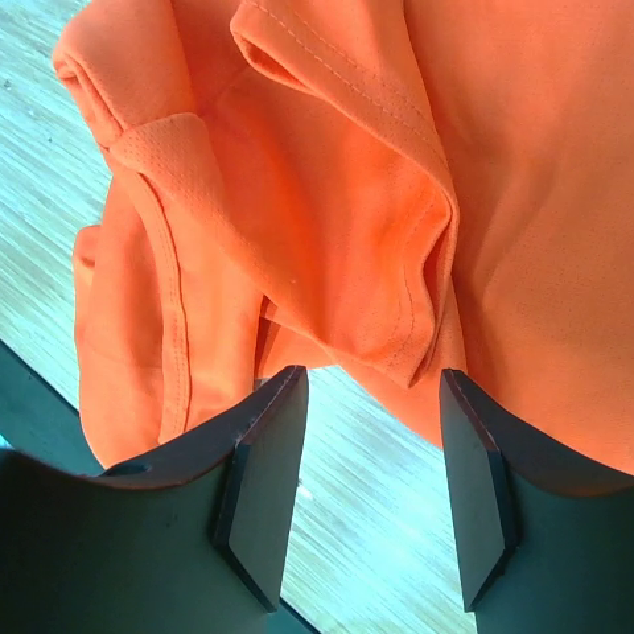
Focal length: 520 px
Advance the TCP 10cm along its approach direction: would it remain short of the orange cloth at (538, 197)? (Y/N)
N.

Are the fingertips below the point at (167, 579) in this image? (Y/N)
N.

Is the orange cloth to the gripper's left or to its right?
Right.

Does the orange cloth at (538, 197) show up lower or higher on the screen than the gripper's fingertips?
Higher.

